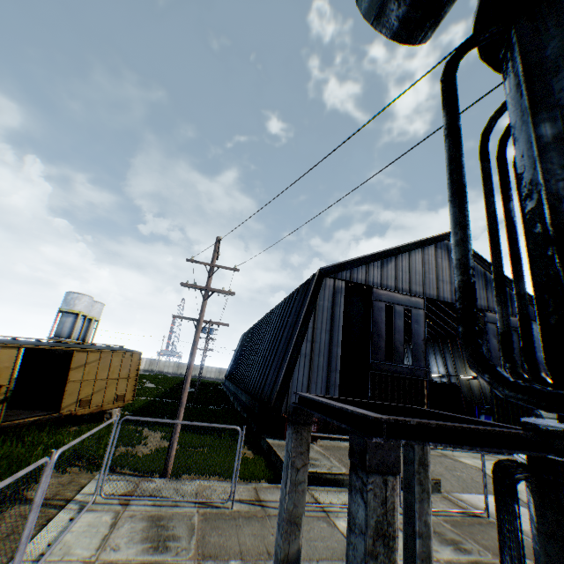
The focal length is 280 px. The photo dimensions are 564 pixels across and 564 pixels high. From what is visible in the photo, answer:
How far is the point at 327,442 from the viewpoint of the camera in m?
16.4

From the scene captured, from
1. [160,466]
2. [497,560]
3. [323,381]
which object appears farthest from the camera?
[323,381]

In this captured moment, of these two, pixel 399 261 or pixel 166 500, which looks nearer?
pixel 166 500

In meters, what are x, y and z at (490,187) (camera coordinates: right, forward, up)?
(1.85, 2.50, 0.84)

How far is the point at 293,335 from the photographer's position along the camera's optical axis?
19594 millimetres

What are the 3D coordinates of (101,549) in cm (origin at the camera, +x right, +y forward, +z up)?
(-376, 589, -559)

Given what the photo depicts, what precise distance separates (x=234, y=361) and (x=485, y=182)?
53.9m

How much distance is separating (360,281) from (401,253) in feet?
15.1

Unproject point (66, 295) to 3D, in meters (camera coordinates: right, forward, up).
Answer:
(-35.74, 46.78, -2.27)

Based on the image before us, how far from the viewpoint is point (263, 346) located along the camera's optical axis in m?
29.2

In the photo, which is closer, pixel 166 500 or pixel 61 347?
pixel 166 500

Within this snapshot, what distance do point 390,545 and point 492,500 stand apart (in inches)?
573

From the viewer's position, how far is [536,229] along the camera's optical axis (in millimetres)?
1503

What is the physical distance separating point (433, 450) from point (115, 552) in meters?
18.8

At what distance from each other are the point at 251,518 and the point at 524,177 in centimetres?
985

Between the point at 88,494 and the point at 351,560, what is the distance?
9.14 m

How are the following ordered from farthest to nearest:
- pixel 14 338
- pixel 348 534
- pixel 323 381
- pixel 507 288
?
pixel 507 288 > pixel 323 381 > pixel 14 338 > pixel 348 534

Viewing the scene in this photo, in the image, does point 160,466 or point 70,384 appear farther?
point 70,384

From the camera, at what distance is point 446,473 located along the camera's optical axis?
45.5ft

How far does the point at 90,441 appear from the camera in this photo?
40.7 feet

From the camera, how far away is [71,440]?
1157 centimetres

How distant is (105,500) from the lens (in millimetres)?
7812

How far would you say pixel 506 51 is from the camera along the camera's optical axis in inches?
75.3
